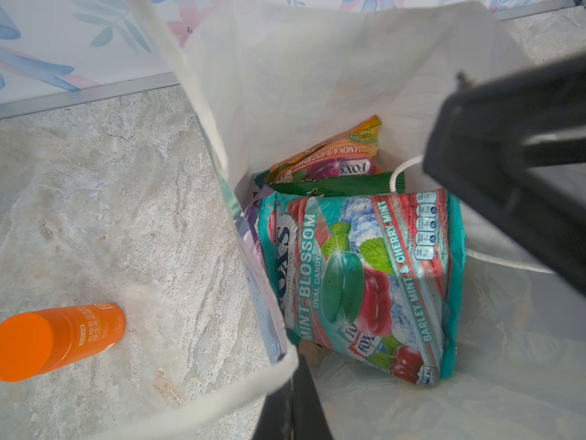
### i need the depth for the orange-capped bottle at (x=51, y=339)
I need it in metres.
0.207 m

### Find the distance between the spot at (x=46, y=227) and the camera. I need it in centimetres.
32.9 cm

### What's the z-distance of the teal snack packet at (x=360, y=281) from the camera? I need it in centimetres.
17.1 cm

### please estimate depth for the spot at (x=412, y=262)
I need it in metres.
0.158 m

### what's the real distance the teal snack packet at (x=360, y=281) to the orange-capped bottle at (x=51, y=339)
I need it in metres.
0.259 m

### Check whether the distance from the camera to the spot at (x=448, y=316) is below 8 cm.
No

